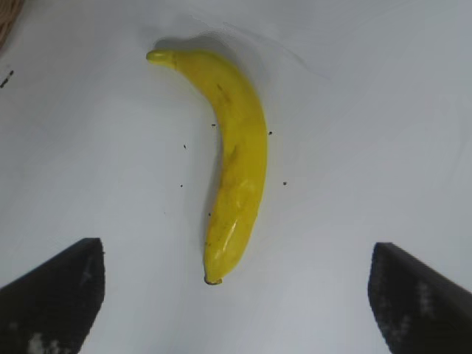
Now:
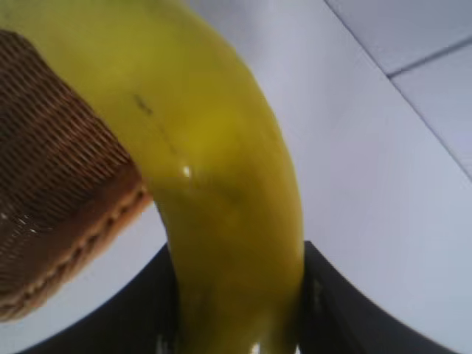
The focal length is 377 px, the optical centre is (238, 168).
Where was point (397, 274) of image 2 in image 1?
[346, 24]
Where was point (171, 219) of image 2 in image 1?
moved
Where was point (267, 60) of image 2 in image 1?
out of view
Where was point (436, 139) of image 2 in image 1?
out of view
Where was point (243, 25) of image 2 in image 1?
out of view
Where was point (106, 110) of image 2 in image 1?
moved
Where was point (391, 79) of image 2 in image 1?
out of view
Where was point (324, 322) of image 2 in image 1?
on the gripper
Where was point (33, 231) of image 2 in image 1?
out of view
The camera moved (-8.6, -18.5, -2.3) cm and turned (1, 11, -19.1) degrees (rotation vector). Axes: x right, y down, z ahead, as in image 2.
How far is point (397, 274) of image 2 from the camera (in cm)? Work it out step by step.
Same point in image 1: (346, 24)
Lens distortion: small
With the camera's turn undone = (346, 24) rotated by (-1, -11, 19.1) degrees = (309, 67)
Disparity in y = 67 - 274 = -207 px
Pixels from centre = 67 - 168 = -101 px
Depth = (focal length * move down - pixels from centre * move ahead) / disparity = (377 * (-18.5) - (-101) * (-2.3)) / (-207) = (-6974.5 - 232.3) / (-207) = -7206.8 / (-207) = 34.8 cm
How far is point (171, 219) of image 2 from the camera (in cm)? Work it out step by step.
Same point in image 1: it moved, so can't triangulate
Depth by eye ~ 9.0 cm
